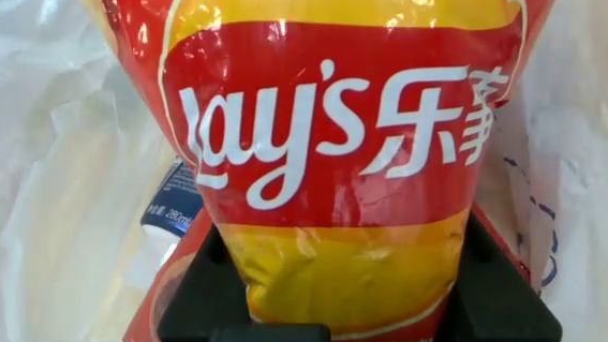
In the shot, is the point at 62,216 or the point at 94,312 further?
the point at 62,216

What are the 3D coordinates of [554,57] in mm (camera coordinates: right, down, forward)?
(80, -36, 109)

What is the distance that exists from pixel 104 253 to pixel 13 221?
0.140 meters

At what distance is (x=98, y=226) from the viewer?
0.836 feet

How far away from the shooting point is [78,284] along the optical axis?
0.244 metres

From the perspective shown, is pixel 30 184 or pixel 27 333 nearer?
pixel 27 333

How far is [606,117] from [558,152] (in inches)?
0.59

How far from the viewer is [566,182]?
0.332 feet

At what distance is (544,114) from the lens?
10.8cm

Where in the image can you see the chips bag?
(336, 140)

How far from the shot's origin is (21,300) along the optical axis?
266 mm

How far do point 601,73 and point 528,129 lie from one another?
24mm

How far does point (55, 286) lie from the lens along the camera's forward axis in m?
0.254

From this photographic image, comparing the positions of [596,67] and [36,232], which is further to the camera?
[36,232]

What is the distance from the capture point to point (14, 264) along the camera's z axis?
0.949 ft

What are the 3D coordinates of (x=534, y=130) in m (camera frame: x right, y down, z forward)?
(0.074, -0.013, 0.110)

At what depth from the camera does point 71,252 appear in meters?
0.261

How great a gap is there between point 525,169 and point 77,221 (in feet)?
0.961
